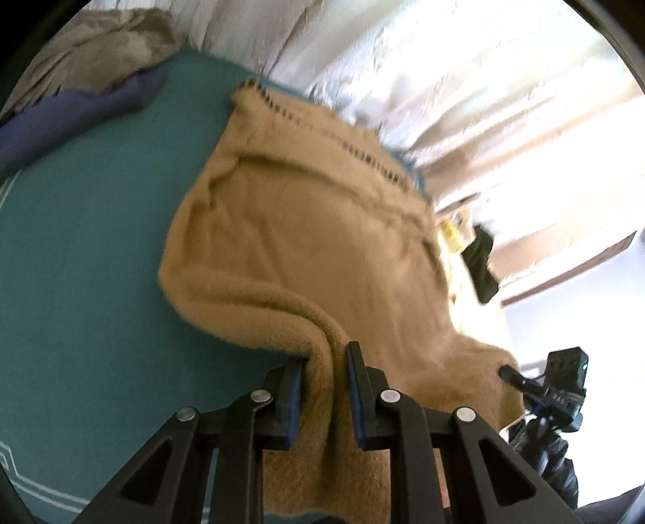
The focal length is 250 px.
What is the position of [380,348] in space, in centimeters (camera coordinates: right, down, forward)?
(6.7, 8.4, 27.4)

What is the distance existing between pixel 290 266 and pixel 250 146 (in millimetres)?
155

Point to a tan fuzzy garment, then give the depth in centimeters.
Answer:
(306, 226), 27.8 centimeters

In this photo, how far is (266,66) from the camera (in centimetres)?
34.0

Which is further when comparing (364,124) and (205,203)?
(364,124)

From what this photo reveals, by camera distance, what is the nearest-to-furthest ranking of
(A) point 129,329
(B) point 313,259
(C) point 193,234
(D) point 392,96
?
1. (A) point 129,329
2. (C) point 193,234
3. (B) point 313,259
4. (D) point 392,96

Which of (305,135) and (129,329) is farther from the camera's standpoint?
(305,135)

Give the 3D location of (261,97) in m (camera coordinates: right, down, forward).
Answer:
(-0.092, -0.270, 0.298)

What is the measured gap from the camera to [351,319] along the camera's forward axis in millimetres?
267

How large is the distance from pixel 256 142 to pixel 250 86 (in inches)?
4.73

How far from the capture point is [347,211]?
334 millimetres

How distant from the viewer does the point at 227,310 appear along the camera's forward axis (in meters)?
0.118

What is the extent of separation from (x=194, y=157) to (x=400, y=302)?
1.046 ft

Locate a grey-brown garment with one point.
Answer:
(109,44)

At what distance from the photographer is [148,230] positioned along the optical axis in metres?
0.172

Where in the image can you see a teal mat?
(89, 250)

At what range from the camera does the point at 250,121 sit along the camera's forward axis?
274 mm

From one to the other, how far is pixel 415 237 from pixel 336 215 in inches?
7.82

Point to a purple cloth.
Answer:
(81, 109)

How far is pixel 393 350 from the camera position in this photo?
0.282 metres

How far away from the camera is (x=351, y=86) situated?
14.78 inches
